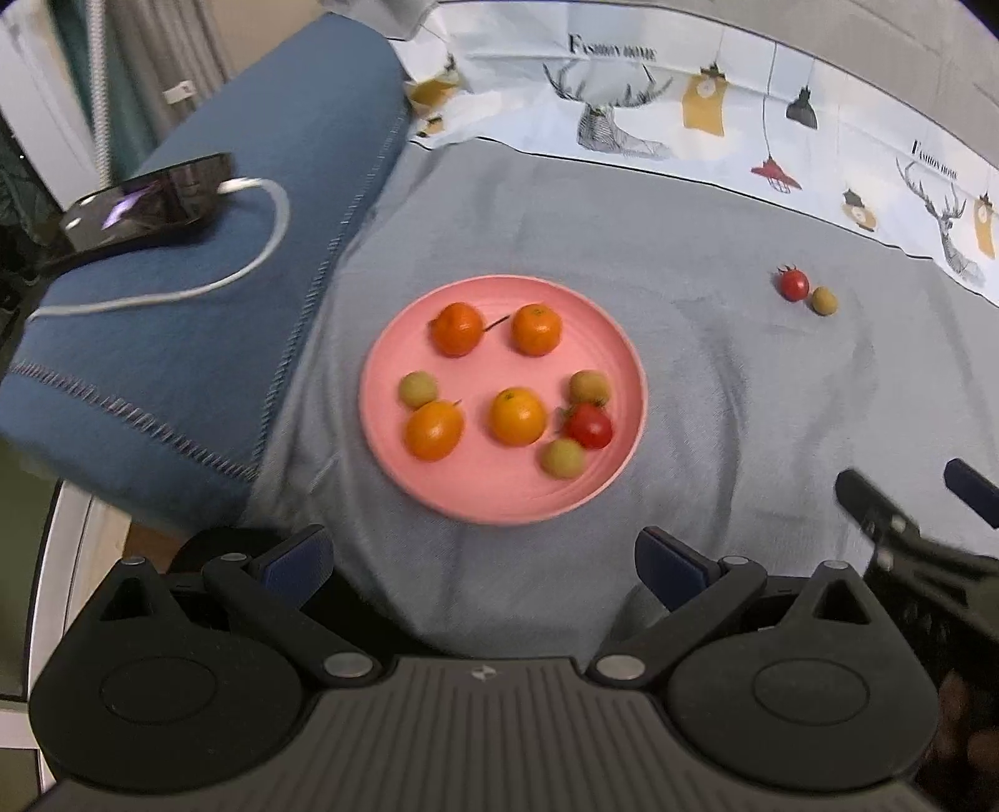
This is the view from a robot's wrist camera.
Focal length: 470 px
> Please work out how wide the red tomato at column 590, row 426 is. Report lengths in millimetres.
Close to 35 mm.
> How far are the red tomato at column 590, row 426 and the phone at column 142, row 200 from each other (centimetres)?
Straight line: 34.8 cm.
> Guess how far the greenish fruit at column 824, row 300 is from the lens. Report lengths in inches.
The camera is 14.4 in from the greenish fruit at column 824, row 300.
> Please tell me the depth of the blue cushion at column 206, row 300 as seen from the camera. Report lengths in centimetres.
Somewhere near 23.2 cm.
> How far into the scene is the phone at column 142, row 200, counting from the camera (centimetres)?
It's 22.2 cm away.
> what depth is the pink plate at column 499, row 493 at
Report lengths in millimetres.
305 mm, roughly.
